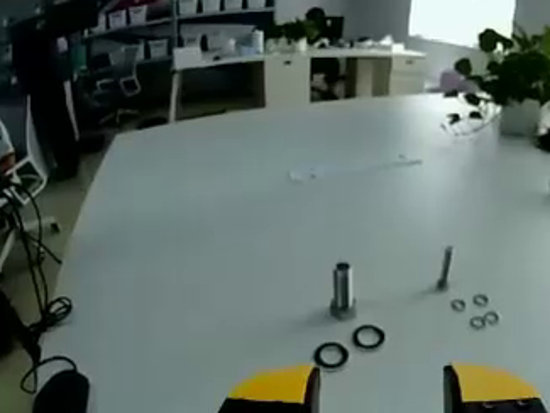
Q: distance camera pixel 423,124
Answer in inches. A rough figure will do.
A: 37 inches.
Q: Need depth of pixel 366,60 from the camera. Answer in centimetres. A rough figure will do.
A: 349 centimetres.
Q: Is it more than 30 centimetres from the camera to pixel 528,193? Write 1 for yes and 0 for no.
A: 1
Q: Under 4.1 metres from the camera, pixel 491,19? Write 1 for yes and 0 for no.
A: 1
